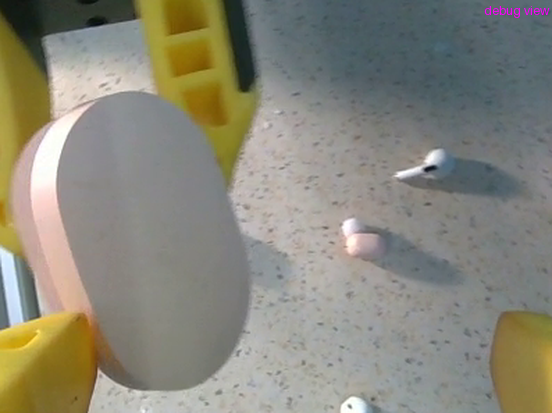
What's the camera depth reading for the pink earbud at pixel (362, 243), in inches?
11.7 in
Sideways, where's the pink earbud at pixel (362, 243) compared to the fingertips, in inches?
right by 1.6 in
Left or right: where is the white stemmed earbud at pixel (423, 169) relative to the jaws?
right
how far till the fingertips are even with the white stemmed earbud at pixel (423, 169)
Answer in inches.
7.9 in
